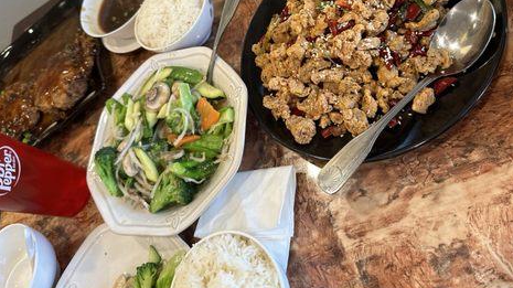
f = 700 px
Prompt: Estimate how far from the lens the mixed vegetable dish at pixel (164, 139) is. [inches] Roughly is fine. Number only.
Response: 35

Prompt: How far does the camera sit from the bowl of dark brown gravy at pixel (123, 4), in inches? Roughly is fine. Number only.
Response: 43

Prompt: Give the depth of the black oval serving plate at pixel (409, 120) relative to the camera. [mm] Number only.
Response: 757

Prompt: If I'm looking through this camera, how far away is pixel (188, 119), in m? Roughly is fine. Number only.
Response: 0.88

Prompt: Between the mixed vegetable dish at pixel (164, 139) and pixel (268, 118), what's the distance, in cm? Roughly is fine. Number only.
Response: 15

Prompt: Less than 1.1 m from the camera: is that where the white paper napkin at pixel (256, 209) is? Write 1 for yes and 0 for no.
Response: 1

